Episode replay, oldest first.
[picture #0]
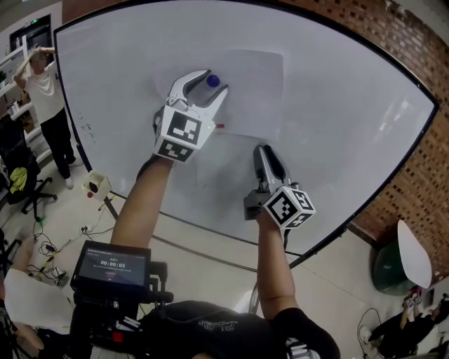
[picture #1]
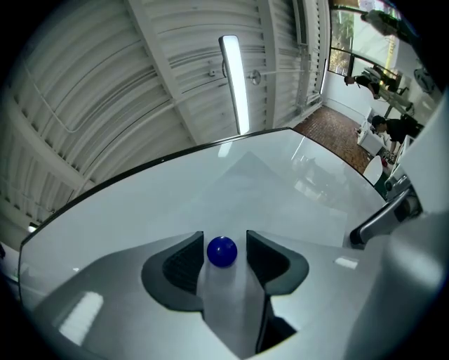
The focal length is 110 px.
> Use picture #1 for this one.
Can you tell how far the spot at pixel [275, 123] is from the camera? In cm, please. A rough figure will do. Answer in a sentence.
The spot at pixel [275, 123] appears at a camera distance of 222 cm.
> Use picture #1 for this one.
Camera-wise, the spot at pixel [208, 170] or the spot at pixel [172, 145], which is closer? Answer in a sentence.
For the spot at pixel [208, 170] versus the spot at pixel [172, 145], closer to the camera is the spot at pixel [208, 170].
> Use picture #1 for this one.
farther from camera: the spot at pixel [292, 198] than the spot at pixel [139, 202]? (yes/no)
yes
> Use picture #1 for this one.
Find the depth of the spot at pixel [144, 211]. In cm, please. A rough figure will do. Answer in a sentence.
In camera coordinates, the spot at pixel [144, 211] has a depth of 12 cm.
